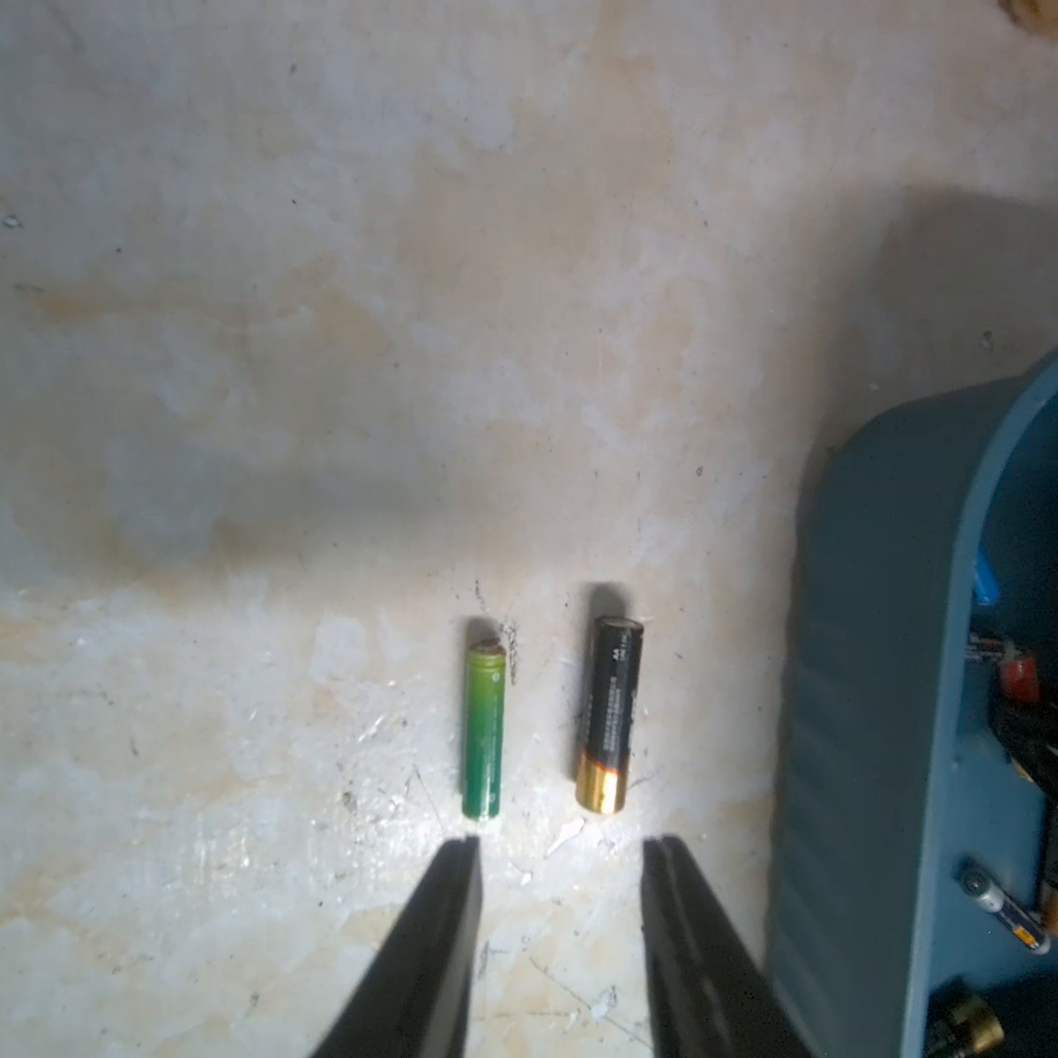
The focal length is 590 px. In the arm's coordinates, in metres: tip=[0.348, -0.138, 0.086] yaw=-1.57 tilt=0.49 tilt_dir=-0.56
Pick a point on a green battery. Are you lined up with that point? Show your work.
Green battery: at (483, 740)
Going straight down, the gripper lands at: (510, 721)
Offset right in the image ≈ -0.007 m
Offset up in the image ≈ -0.004 m
Image right, in the arm's axes = (cos(yaw), sin(yaw)) = (cos(-1.57), sin(-1.57)) = (0.001, -1.000)
Image up, in the arm's axes = (-sin(yaw), cos(yaw)) = (1.000, 0.001)
Move = offset right × image right + offset up × image up = -0.007 × (0.001, -1.000) + (-0.004) × (1.000, 0.001) = (-0.004, 0.007) m
Goal = tip + move = (0.348, -0.138) + (-0.004, 0.007) = (0.344, -0.131) m
Length of the move = √((-0.004)² + 0.007²) = 0.008 m
Lined up (within 0.02 m)? 0.008 < 0.02, so yes
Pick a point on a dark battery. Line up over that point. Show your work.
Dark battery: at (618, 637)
Going straight down, the gripper lands at: (510, 721)
Offset right in the image ≈ 0.028 m
Offset up in the image ≈ 0.020 m
Image right, in the arm's axes = (cos(yaw), sin(yaw)) = (cos(-1.57), sin(-1.57)) = (0.001, -1.000)
Image up, in the arm's axes = (-sin(yaw), cos(yaw)) = (1.000, 0.001)
Move = offset right × image right + offset up × image up = 0.028 × (0.001, -1.000) + 0.020 × (1.000, 0.001) = (0.020, -0.028) m
Goal = tip + move = (0.348, -0.138) + (0.020, -0.028) = (0.368, -0.166) m
Length of the move = √(0.020² + (-0.028)²) = 0.034 m
Lined up already (within 0.02 m)? 0.034 ≥ 0.02, so no
